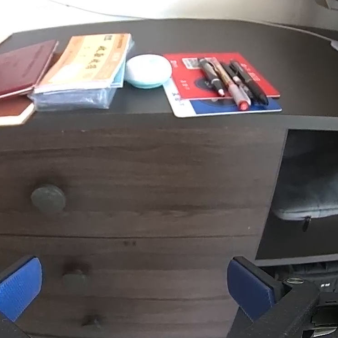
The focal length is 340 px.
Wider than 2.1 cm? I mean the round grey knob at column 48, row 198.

yep

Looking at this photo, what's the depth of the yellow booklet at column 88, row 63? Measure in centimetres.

About 36.2 cm from the camera.

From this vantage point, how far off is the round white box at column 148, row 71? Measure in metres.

Maybe 0.371 m.

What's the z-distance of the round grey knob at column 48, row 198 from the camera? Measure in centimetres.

It's roughly 39.9 cm from the lens.

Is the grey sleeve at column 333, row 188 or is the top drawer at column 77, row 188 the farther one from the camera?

The grey sleeve is farther.

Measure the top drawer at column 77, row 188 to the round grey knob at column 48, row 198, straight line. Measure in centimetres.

Around 3.7 cm.

